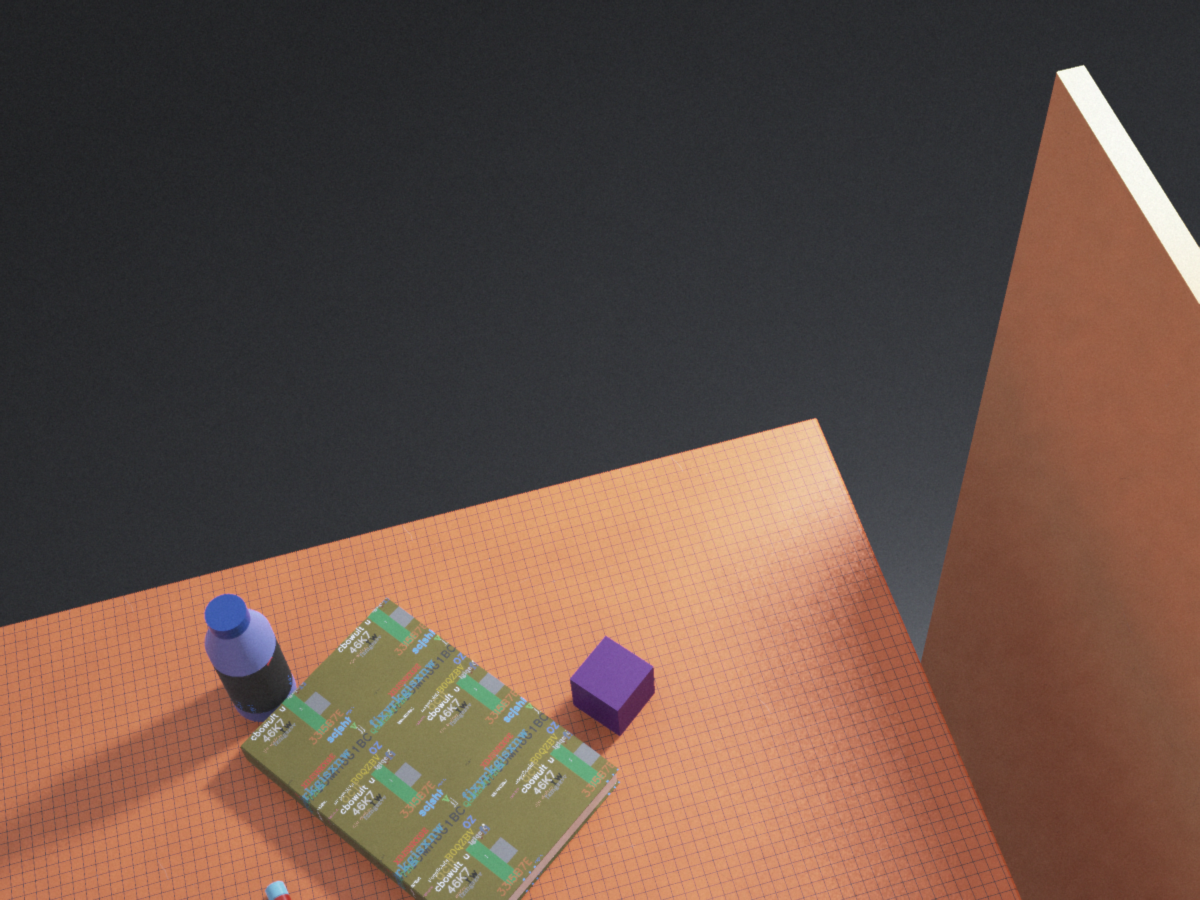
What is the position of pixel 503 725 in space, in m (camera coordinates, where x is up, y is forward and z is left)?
(-0.204, 1.253, 0.072)

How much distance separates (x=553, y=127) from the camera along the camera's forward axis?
256.8 cm

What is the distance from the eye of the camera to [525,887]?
1203 mm

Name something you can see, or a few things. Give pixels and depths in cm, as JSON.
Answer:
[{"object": "bottle", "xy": [247, 657], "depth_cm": 121.5}, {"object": "cube", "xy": [612, 685], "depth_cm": 124.4}]

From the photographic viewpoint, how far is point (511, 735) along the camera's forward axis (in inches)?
49.13

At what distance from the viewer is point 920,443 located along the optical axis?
7.256ft

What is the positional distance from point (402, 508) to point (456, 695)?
0.946 meters

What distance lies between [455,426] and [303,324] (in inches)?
11.38

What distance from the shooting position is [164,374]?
2.341m

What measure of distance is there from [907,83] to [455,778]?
65.80 inches

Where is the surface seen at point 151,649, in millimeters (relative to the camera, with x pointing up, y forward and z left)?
(-157, 1332, 353)

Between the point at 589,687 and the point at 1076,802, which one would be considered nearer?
the point at 589,687

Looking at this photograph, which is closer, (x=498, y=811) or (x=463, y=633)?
(x=498, y=811)

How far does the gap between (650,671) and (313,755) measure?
0.256m

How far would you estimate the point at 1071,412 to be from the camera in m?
1.297

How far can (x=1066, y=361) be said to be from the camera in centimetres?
128.1

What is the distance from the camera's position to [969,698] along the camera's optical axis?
1.758 m

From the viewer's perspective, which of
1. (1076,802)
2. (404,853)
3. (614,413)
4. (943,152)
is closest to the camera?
(404,853)
